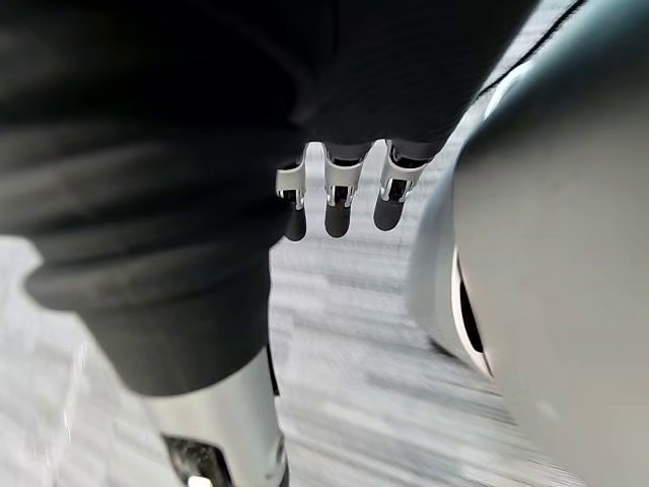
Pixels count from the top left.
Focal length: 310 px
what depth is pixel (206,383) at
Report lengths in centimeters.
6.5 centimeters
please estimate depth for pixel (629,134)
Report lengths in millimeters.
72 millimeters
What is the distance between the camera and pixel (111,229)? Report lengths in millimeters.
46 millimeters
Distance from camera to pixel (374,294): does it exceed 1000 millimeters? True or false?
false
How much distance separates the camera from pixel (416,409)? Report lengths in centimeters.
49.8 centimeters
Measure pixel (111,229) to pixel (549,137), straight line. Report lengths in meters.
0.111 meters
